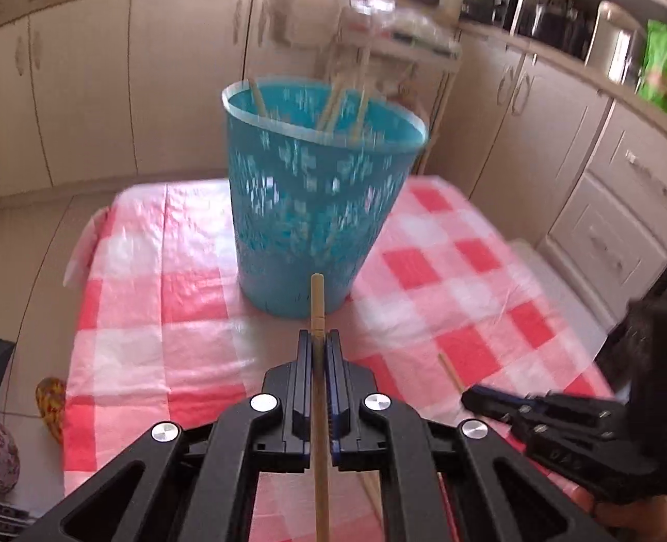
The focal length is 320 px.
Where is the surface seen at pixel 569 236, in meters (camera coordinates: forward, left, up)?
(0.701, -0.659, 0.086)

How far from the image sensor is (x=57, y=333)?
0.560 meters

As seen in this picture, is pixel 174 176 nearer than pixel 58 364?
No

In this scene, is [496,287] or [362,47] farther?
[362,47]

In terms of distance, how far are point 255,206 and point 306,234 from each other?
36mm

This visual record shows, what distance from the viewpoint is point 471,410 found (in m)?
0.196

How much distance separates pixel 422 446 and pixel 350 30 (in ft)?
3.032

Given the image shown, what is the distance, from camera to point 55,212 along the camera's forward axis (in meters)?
0.818

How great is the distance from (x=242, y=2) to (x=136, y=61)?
0.368 m

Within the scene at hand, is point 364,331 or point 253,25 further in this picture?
point 253,25

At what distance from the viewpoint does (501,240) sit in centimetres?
41.5

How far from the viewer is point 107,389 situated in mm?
169

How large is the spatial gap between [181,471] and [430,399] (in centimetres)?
20.9

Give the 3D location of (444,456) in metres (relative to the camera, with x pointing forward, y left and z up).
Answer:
(0.068, -0.029, -0.048)

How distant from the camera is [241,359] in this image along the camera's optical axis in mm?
220

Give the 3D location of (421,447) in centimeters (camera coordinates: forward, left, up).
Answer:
(6.4, -2.1, -4.1)

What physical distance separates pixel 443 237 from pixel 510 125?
730 mm

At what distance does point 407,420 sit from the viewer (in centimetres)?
7.4

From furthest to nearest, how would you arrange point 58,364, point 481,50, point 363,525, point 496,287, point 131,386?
1. point 481,50
2. point 58,364
3. point 496,287
4. point 131,386
5. point 363,525

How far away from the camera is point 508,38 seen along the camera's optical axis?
69.7 centimetres

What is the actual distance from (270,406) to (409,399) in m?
0.176

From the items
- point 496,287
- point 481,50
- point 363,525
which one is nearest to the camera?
point 363,525

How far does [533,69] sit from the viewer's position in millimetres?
666
